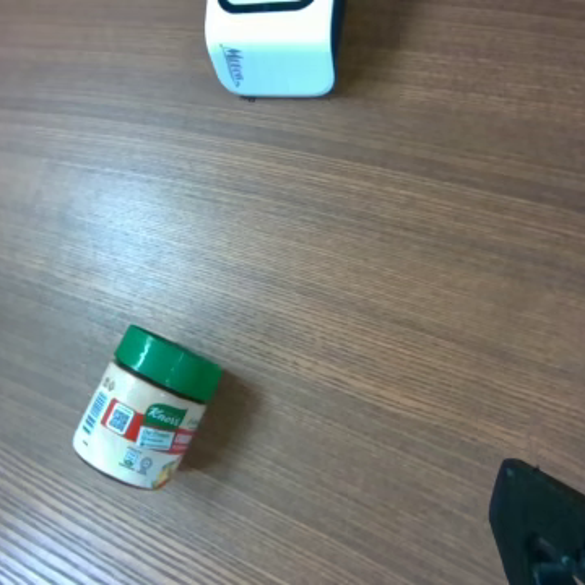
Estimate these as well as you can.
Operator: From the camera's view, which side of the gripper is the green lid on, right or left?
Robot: left
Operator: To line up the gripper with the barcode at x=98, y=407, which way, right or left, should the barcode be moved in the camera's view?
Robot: right
